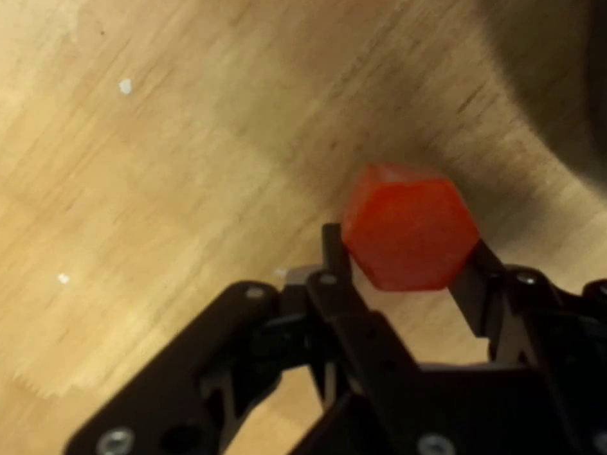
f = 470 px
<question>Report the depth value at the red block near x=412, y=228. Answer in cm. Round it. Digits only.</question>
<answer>14</answer>
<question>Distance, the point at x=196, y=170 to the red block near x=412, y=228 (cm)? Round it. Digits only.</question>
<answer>8</answer>
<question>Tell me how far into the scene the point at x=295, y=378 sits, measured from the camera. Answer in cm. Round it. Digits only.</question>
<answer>20</answer>
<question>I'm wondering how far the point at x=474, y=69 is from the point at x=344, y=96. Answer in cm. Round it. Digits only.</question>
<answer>4</answer>
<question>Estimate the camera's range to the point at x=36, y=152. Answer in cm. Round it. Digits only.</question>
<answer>18</answer>
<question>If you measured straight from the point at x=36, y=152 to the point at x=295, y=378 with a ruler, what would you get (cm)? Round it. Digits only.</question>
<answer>13</answer>
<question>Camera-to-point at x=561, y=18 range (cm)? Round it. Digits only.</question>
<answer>15</answer>
